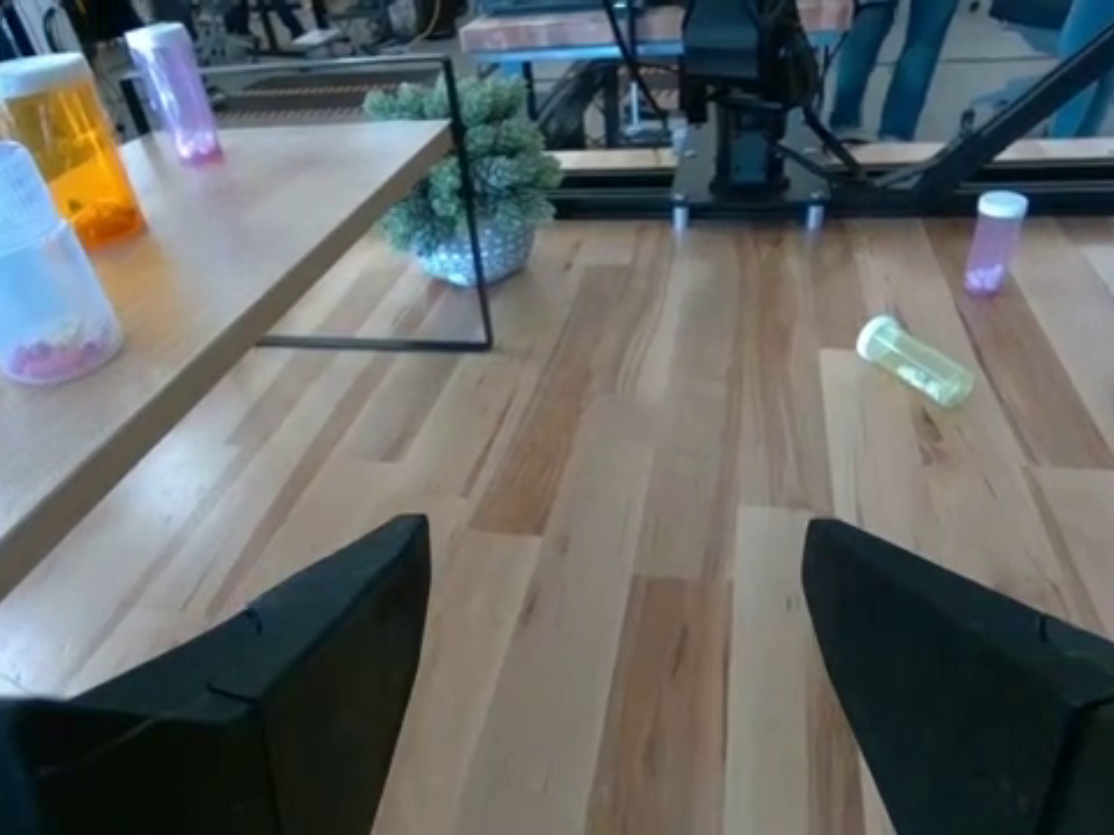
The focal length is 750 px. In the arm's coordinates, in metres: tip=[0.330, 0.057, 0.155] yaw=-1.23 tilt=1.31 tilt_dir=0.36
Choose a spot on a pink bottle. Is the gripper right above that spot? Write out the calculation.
Pink bottle: at (168, 86)
Going straight down, the gripper lands: below the image
Gap right in the image ≈ -0.204 m
Gap up in the image ≈ 0.317 m
Image right, in the arm's axes = (cos(yaw), sin(yaw)) = (cos(-1.23), sin(-1.23)) = (0.334, -0.942)
Image up, in the arm's axes = (-sin(yaw), cos(yaw)) = (0.942, 0.334)
Move = gap right * image right + gap up * image up = -0.204 * (0.334, -0.942) + 0.317 * (0.942, 0.334) = (0.230, 0.298) m
New position = tip + move = (0.330, 0.057) + (0.230, 0.298) = (0.560, 0.355) m
Length of the move = sqrt(0.230^2 + 0.298^2) = 0.376 m
Lined up (within 0.02 m)? 0.376 >= 0.02, so no
